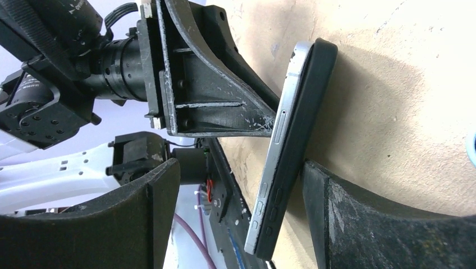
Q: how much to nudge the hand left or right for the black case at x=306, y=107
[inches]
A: Right by 1.4 in
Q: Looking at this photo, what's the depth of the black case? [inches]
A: 5.0 in
